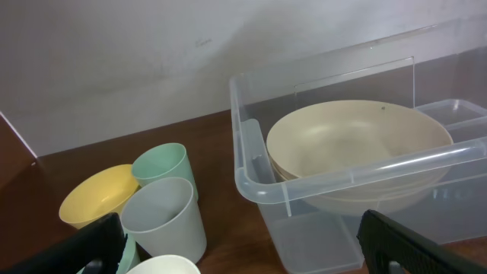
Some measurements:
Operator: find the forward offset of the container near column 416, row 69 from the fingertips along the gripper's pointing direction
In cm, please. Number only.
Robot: 32.8
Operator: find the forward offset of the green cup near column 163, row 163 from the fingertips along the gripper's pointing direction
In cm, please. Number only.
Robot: 23.7
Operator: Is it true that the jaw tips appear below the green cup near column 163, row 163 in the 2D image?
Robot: yes
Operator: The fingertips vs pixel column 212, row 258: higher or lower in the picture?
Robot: higher
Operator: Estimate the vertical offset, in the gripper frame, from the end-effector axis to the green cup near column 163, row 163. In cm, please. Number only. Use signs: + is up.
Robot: -12.1
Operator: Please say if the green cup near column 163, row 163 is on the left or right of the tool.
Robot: left
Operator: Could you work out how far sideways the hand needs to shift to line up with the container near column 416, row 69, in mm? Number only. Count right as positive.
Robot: 275
